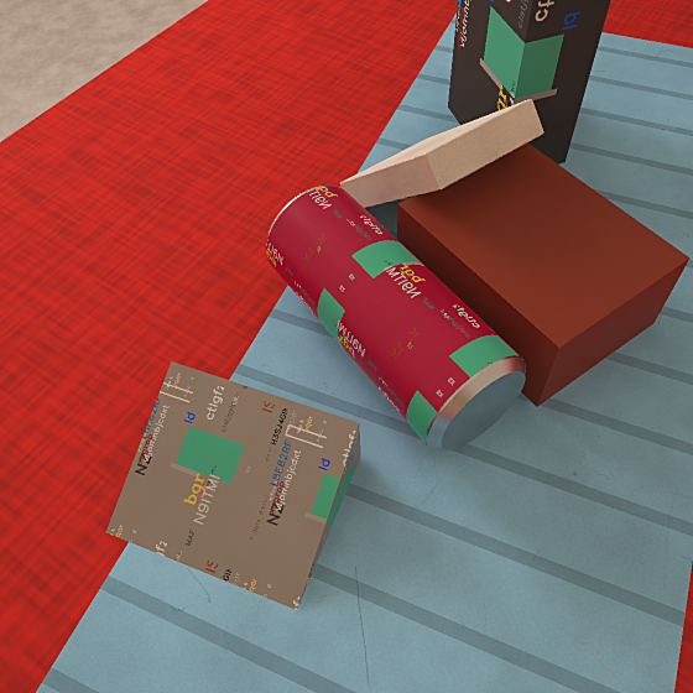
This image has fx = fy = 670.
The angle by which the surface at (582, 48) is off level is 90 degrees.
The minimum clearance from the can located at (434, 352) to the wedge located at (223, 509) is 2 cm.
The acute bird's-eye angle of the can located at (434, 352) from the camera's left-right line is 55 degrees.
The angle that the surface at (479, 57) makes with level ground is 90 degrees.
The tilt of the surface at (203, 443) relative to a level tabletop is 23 degrees.
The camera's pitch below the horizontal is 55 degrees.
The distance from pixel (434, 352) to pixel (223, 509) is 11 cm.
